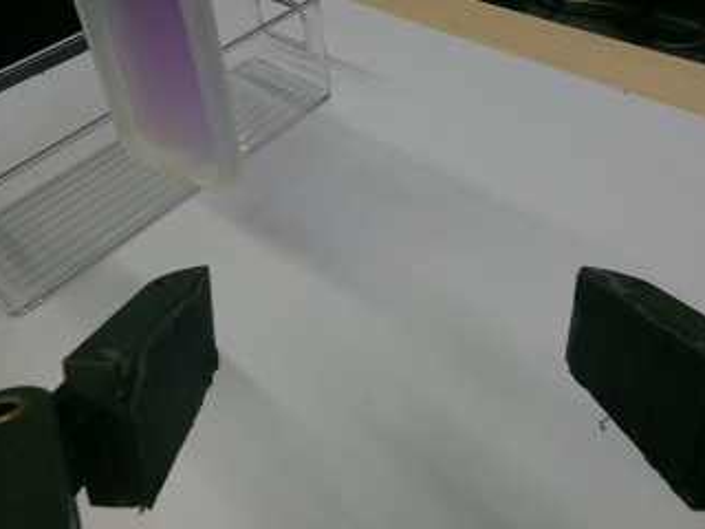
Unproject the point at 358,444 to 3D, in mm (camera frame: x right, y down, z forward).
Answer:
(2, 75, 200)

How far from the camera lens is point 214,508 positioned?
190 mm

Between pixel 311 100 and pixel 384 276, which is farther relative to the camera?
pixel 311 100

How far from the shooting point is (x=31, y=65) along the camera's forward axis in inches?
11.21

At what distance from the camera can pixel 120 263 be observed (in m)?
0.273

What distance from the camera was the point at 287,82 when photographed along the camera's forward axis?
1.202ft

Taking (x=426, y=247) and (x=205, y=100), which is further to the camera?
(x=426, y=247)

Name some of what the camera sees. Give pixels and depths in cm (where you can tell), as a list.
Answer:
- case (166, 84)
- tray (49, 236): 28.9 cm

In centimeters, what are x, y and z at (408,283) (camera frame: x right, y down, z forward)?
(2.9, 1.0, 24.6)

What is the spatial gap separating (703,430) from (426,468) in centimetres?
13.9

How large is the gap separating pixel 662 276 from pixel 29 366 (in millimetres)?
316

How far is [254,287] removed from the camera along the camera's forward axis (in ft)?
0.831

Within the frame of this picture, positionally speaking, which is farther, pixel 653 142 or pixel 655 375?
pixel 653 142

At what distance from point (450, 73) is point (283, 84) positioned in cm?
12.6

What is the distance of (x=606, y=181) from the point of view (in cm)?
27.5

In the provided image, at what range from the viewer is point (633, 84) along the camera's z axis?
0.359 meters

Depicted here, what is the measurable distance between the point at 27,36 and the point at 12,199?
0.483 metres

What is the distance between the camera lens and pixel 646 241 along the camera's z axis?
24.7 centimetres
